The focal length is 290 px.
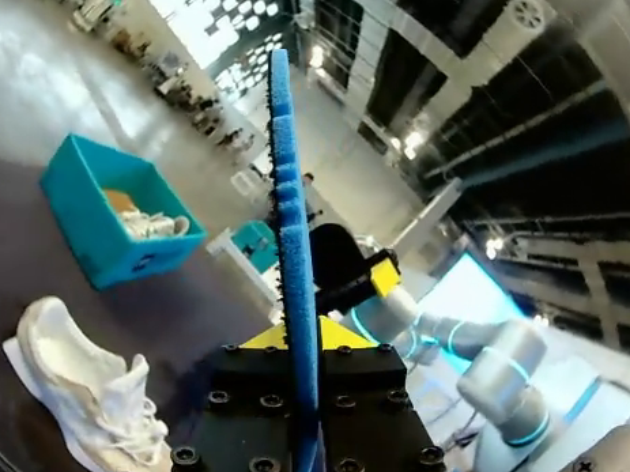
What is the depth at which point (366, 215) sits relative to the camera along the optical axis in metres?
8.476

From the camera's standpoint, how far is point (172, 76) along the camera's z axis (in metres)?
6.663

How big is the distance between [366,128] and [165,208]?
865.8 centimetres

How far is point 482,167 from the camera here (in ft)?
20.946

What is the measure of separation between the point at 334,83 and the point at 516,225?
700.6 cm

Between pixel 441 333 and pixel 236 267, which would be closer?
pixel 441 333

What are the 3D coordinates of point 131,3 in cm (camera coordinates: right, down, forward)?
(-467.1, -572.3, 429.3)

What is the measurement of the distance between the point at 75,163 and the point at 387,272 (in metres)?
0.568

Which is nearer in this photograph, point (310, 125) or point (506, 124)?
point (506, 124)

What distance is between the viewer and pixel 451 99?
5.734 meters

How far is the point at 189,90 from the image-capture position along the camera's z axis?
7.136m

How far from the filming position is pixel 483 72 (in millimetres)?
4448

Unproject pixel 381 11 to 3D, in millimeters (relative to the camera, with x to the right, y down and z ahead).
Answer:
(1592, -5105, 5006)

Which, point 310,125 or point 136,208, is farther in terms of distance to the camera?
point 310,125

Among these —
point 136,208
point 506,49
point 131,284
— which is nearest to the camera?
point 131,284

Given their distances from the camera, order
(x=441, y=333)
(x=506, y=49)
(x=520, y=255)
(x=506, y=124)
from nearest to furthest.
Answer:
(x=441, y=333)
(x=506, y=49)
(x=506, y=124)
(x=520, y=255)

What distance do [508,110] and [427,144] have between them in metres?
3.004

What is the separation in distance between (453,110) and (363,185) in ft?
11.562

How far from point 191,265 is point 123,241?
1.515ft

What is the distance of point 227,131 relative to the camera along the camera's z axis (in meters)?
7.945

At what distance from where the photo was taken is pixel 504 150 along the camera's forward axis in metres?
5.364

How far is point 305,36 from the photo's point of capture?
26.186ft

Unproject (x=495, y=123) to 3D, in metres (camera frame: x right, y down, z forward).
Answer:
(4.062, -2.398, 5.120)
